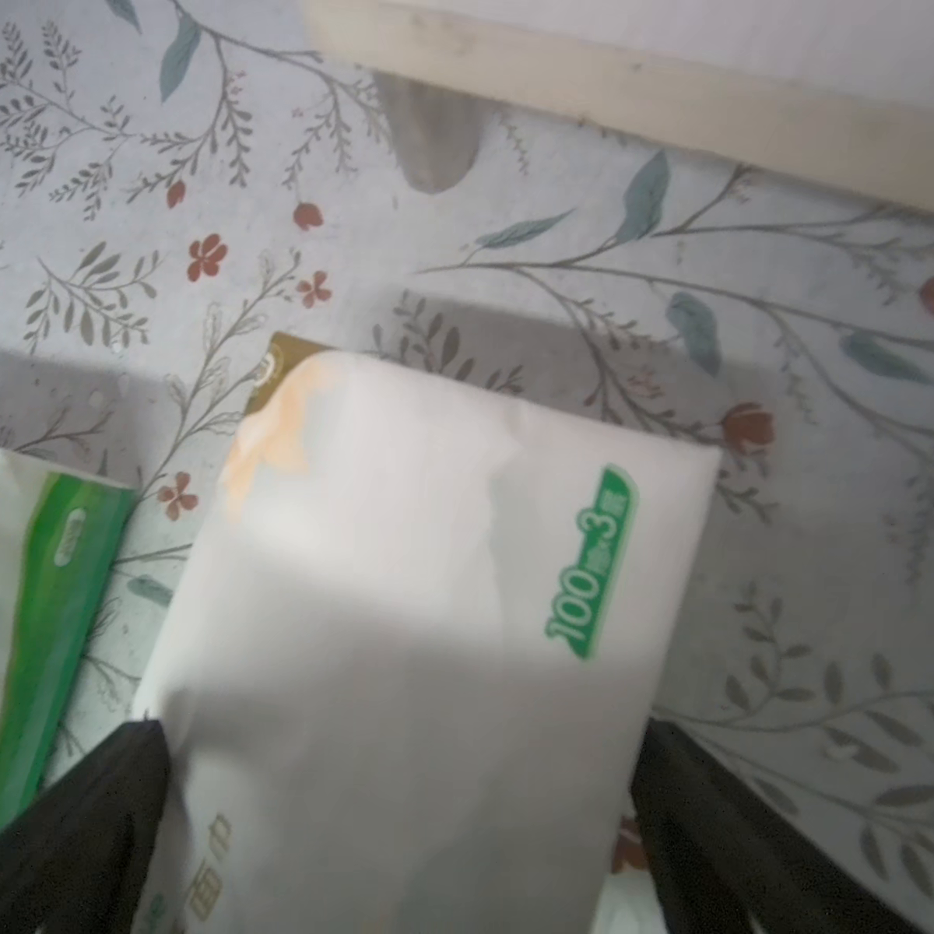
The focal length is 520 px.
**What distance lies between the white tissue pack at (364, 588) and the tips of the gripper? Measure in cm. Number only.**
3

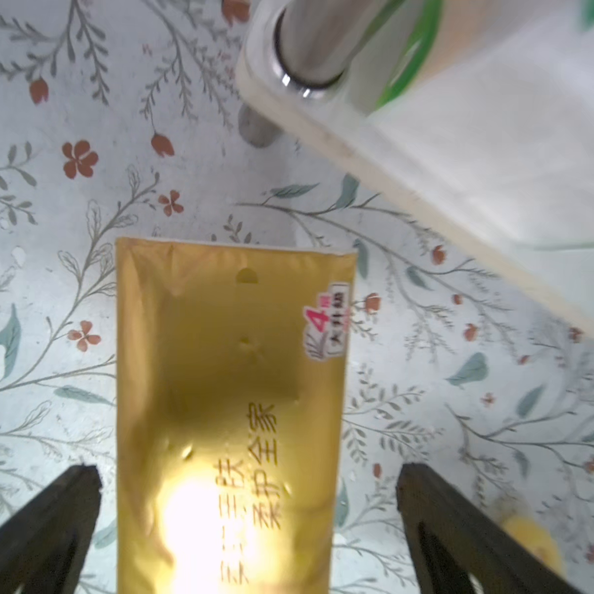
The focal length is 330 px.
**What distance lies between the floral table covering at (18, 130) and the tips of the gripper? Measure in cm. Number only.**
16

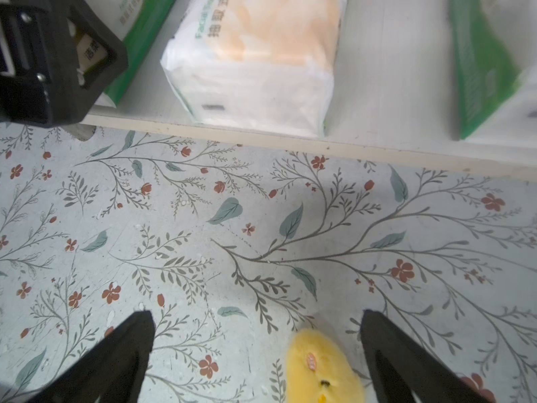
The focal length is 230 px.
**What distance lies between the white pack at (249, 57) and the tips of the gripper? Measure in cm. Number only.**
11

